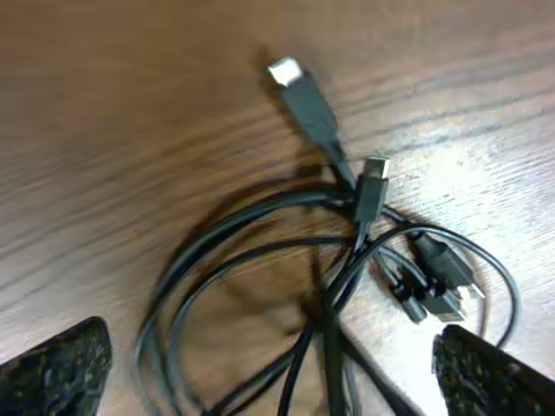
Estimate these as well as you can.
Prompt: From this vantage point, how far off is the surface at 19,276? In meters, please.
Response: roughly 0.125 m

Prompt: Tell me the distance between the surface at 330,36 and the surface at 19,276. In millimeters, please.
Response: roughly 132 mm

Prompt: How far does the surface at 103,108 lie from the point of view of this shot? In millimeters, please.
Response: roughly 115 mm

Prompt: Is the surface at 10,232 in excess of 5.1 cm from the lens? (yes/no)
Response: yes

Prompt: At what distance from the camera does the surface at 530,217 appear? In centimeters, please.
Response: roughly 17.9 cm

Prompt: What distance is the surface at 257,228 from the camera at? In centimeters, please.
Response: roughly 14.2 cm

